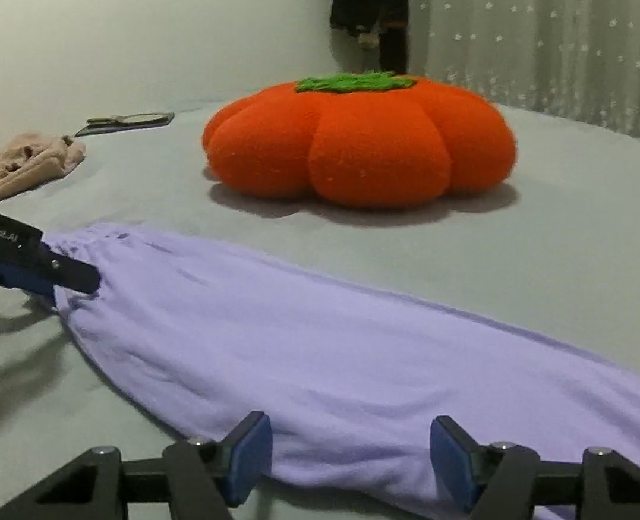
Q: Could you estimate how far the crumpled beige garment near [24, 164] is from the camera (centimeters)? Answer in JSON.
A: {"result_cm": 60.5}
Q: Estimate the distance between the camera and pixel [95, 462]. Use centimeters. Answer in JSON.
A: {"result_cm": 7.8}
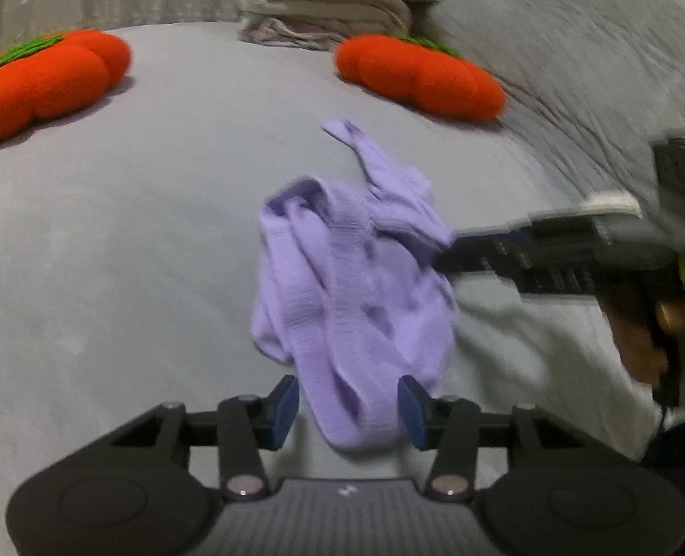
Q: Could you estimate how far the lilac garment near [347, 288] is from the camera (centimeters)? Answer in JSON.
A: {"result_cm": 19.4}
Q: Estimate the distance between the camera and the grey bed sheet near [140, 233]. Use centimeters. Answer in JSON.
A: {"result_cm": 23.6}
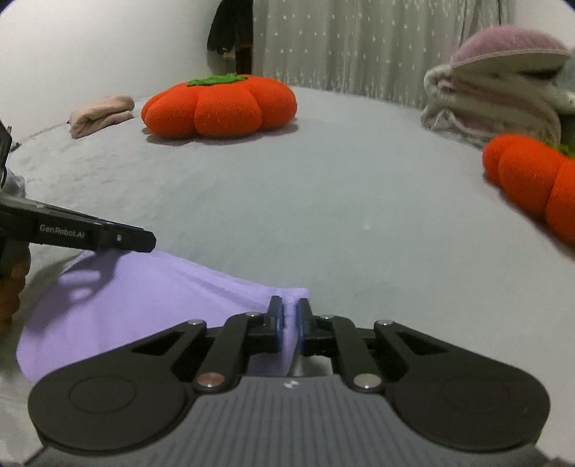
Q: Could you estimate how far pixel [74, 318] is from the camera (centimeters)? Answer in JSON.
A: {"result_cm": 12.9}
Q: Estimate the distance between the camera and the grey bed near [323, 187]. Use centimeters. Answer in JSON.
A: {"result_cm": 33.3}
